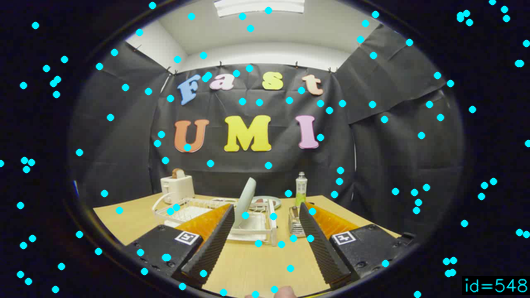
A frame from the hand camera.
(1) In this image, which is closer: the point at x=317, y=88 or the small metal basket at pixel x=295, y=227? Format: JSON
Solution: {"result": "small metal basket at pixel x=295, y=227"}
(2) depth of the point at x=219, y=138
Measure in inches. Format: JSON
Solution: {"result_in": 37.3}
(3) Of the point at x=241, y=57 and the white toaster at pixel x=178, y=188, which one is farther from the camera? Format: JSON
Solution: {"result": "point at x=241, y=57"}
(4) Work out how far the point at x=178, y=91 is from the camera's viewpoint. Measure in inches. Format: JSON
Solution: {"result_in": 36.6}
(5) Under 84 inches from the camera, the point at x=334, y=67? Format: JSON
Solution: {"result": true}
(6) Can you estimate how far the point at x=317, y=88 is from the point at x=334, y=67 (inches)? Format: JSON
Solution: {"result_in": 23.9}
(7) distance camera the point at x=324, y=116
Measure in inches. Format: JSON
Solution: {"result_in": 39.8}
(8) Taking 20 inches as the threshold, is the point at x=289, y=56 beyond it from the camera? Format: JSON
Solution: {"result": true}
